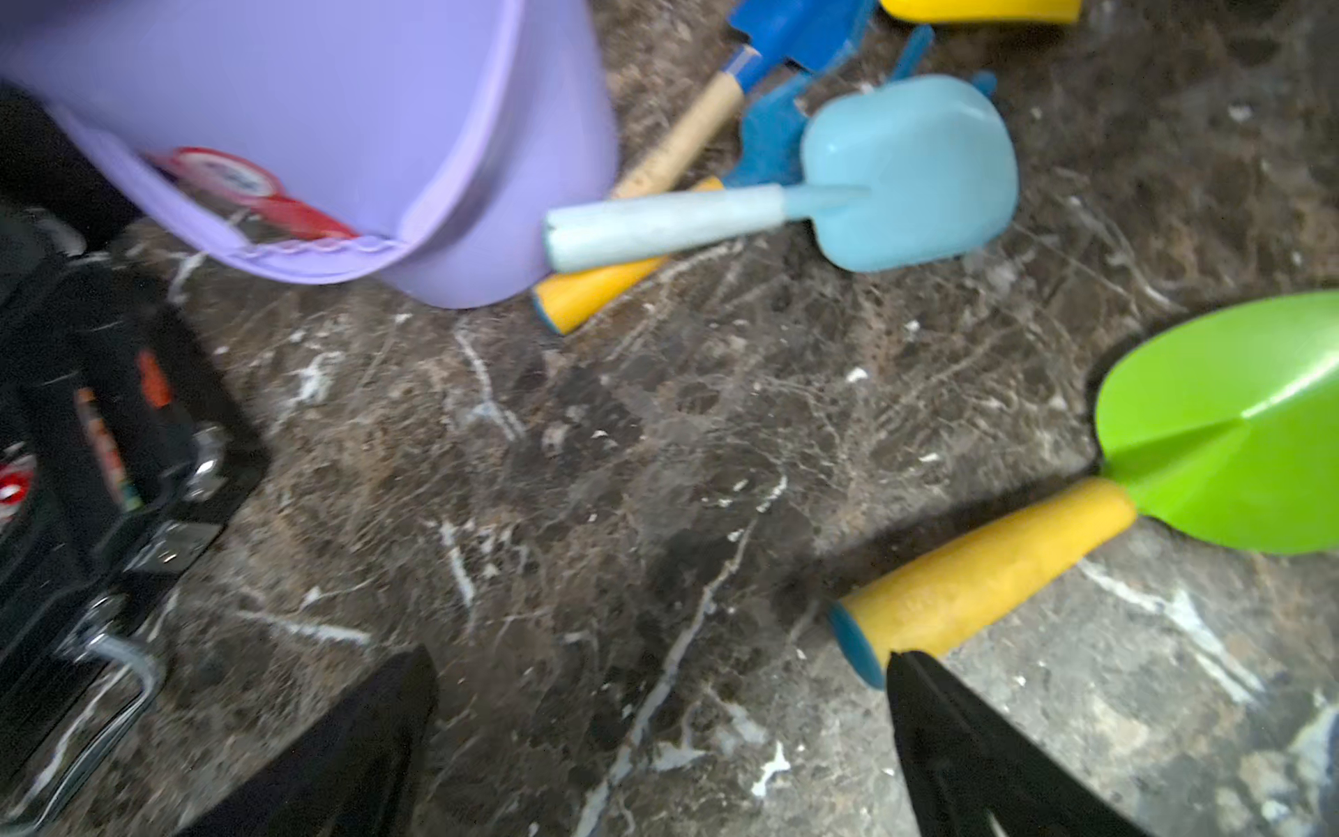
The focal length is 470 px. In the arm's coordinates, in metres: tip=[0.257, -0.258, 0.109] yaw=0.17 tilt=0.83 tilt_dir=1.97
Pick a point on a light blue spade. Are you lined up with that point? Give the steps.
Light blue spade: at (909, 193)
Spot straight below the gripper: (718, 627)
Gap right in the picture ~ 0.094 m
Gap up in the picture ~ 0.167 m
Picture right, in the arm's axes = (cos(yaw), sin(yaw)) = (cos(0.17), sin(0.17)) = (0.986, 0.169)
Picture up, in the arm's axes = (-sin(yaw), cos(yaw)) = (-0.169, 0.986)
Move = gap right * picture right + gap up * picture up = 0.094 * (0.986, 0.169) + 0.167 * (-0.169, 0.986) = (0.064, 0.181) m
New position = tip + move = (0.257, -0.258) + (0.064, 0.181) = (0.321, -0.077) m
Length of the move = sqrt(0.064**2 + 0.181**2) = 0.192 m
Lined up (within 0.02 m)? 0.192 >= 0.02, so no
